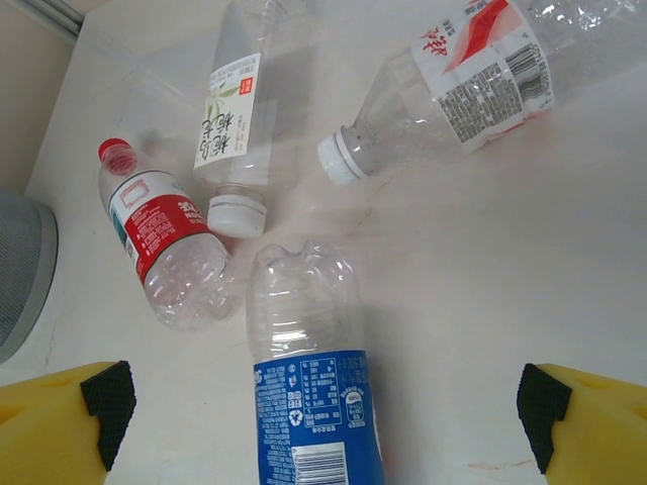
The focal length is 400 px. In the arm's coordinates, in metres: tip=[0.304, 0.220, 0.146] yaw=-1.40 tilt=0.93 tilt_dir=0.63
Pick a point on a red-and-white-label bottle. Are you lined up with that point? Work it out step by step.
Red-and-white-label bottle: pixel (475, 71)
Going straight down, the gripper lands at: (458, 383)
Error right in the image ≈ 0.035 m
Error up in the image ≈ 0.134 m
Image right, in the arm's axes = (cos(yaw), sin(yaw)) = (cos(-1.40), sin(-1.40)) = (0.170, -0.985)
Image up, in the arm's axes = (-sin(yaw), cos(yaw)) = (0.985, 0.170)
Move = error right × image right + error up × image up = 0.035 × (0.170, -0.985) + 0.134 × (0.985, 0.170) = (0.138, -0.012) m
Target = tip + move = (0.304, 0.220) + (0.138, -0.012) = (0.442, 0.208) m
Distance to move = √(0.138² + (-0.012)²) = 0.139 m
Lined up (within 0.02 m)? 0.139 ≥ 0.02, so no
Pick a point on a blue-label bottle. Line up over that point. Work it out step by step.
Blue-label bottle: pixel (313, 414)
Going straight down, the gripper lands at: (458, 383)
Error right in the image ≈ -0.055 m
Error up in the image ≈ -0.014 m
Image right, in the arm's axes = (cos(yaw), sin(yaw)) = (cos(-1.40), sin(-1.40)) = (0.170, -0.985)
Image up, in the arm's axes = (-sin(yaw), cos(yaw)) = (0.985, 0.170)
Move = error right × image right + error up × image up = -0.055 × (0.170, -0.985) + (-0.014) × (0.985, 0.170) = (-0.023, 0.052) m
Target = tip + move = (0.304, 0.220) + (-0.023, 0.052) = (0.281, 0.272) m
Distance to move = √((-0.023)² + 0.052²) = 0.057 m
Already lined up (within 0.02 m)? 0.057 ≥ 0.02, so no
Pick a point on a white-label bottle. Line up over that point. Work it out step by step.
White-label bottle: pixel (238, 121)
Going straight down, the gripper lands at: (458, 383)
Error right in the image ≈ -0.119 m
Error up in the image ≈ 0.170 m
Image right, in the arm's axes = (cos(yaw), sin(yaw)) = (cos(-1.40), sin(-1.40)) = (0.170, -0.985)
Image up, in the arm's axes = (-sin(yaw), cos(yaw)) = (0.985, 0.170)
Move = error right × image right + error up × image up = -0.119 × (0.170, -0.985) + 0.170 × (0.985, 0.170) = (0.147, 0.146) m
Target = tip + move = (0.304, 0.220) + (0.147, 0.146) = (0.451, 0.366) m
Distance to move = √(0.147² + 0.146²) = 0.207 m
Already lined up (within 0.02 m)? 0.207 ≥ 0.02, so no
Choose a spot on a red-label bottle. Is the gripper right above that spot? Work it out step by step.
Red-label bottle: pixel (162, 243)
Going straight down, the gripper lands at: (458, 383)
Error right in the image ≈ -0.174 m
Error up in the image ≈ 0.089 m
Image right, in the arm's axes = (cos(yaw), sin(yaw)) = (cos(-1.40), sin(-1.40)) = (0.170, -0.985)
Image up, in the arm's axes = (-sin(yaw), cos(yaw)) = (0.985, 0.170)
Move = error right × image right + error up × image up = -0.174 × (0.170, -0.985) + 0.089 × (0.985, 0.170) = (0.058, 0.187) m
Target = tip + move = (0.304, 0.220) + (0.058, 0.187) = (0.362, 0.407) m
Distance to move = √(0.058² + 0.187²) = 0.196 m
Lined up (within 0.02 m)? 0.196 ≥ 0.02, so no
